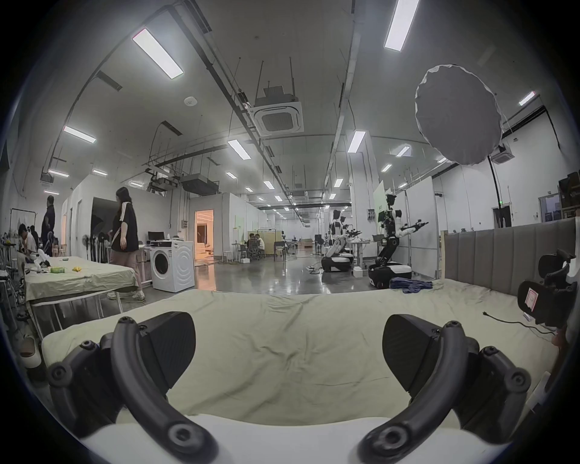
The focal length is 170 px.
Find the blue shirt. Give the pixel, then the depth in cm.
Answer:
(411, 285), 91.9 cm

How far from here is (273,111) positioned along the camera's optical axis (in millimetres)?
2844

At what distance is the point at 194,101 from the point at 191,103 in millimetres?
81

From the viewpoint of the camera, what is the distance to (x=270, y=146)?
7280 millimetres

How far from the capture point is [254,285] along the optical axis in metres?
3.316

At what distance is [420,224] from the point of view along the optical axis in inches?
88.43

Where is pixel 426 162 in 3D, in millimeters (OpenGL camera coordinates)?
(7267, 3743, -6694)

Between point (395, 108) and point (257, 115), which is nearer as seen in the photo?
point (257, 115)

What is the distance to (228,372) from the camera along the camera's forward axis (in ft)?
1.081

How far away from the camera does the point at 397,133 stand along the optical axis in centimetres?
573.2

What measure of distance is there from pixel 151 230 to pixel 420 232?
29.767 ft

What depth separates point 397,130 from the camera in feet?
18.116

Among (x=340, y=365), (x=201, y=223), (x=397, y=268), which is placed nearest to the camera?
(x=340, y=365)

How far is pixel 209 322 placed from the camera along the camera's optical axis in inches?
24.73

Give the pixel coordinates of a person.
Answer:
(124, 232)

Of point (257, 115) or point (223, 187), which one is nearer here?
point (257, 115)

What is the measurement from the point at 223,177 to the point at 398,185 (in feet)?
30.133

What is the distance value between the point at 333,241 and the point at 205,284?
3.337m

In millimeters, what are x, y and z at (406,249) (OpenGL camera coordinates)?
(2655, -372, -3341)

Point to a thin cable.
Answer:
(507, 320)

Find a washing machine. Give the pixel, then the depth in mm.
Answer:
(171, 270), 2270 mm
